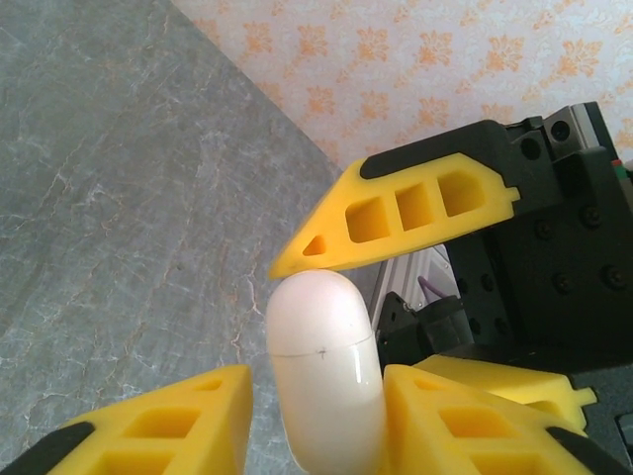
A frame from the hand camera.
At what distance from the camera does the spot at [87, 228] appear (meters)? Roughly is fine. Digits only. 0.34
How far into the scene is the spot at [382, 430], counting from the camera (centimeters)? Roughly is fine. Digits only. 8
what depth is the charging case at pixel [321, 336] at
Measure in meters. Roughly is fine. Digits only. 0.07
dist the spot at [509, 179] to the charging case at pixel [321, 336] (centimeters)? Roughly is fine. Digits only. 6
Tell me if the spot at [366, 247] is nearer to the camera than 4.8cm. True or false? False.
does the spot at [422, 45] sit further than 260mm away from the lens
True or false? True.
